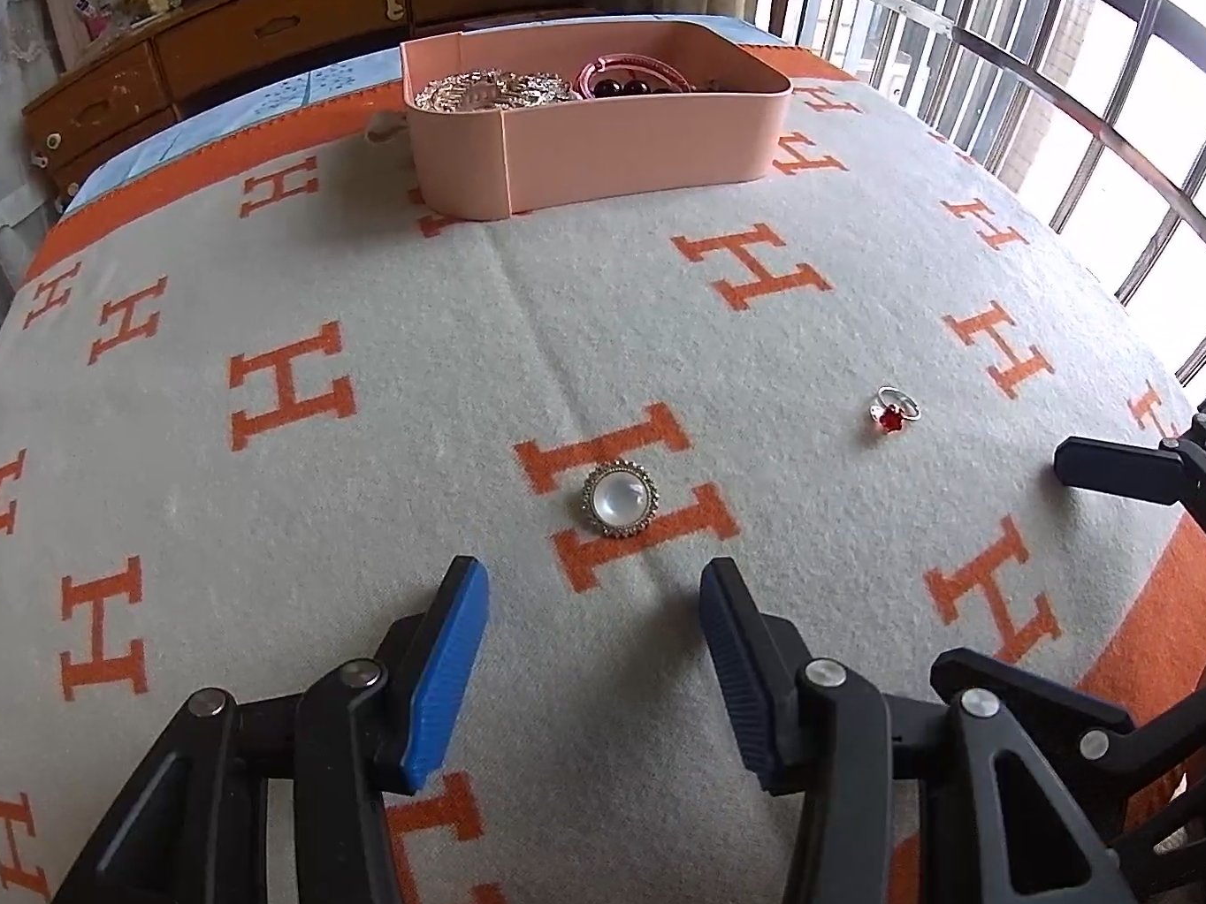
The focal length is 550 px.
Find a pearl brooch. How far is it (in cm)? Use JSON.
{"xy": [620, 500], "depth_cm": 14.1}
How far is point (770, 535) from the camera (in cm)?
13.7
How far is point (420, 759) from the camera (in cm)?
6.6
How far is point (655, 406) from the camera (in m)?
0.159
